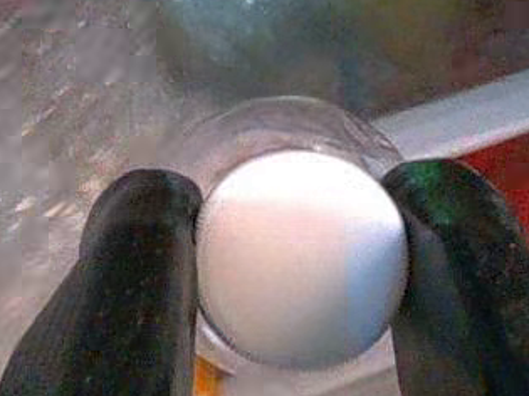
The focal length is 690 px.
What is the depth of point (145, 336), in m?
0.064
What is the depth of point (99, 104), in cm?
18.4
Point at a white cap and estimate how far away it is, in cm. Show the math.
Position in the image: (301, 250)
Opposite edges: (302, 151), (302, 368)
Apparent size = 368 - 151 = 217 px
True size ≈ 2.8 cm
Depth = focal length · true size / apparent size = 690 · 2.8 / 217 = 8.9 cm
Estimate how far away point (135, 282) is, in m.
0.070
